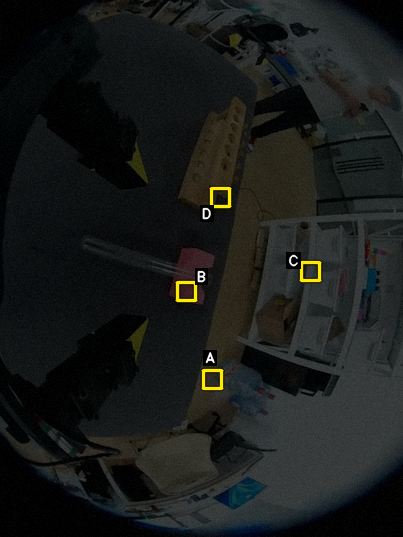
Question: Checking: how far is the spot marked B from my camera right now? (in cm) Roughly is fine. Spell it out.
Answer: twenty-five centimetres

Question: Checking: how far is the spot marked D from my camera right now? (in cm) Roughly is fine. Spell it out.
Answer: thirty-four centimetres

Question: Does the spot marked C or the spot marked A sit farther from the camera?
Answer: the spot marked A

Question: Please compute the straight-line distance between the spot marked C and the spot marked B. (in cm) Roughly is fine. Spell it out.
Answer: one hundred twenty-four centimetres

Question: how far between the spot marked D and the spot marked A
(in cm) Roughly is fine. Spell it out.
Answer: one hundred sixty-four centimetres

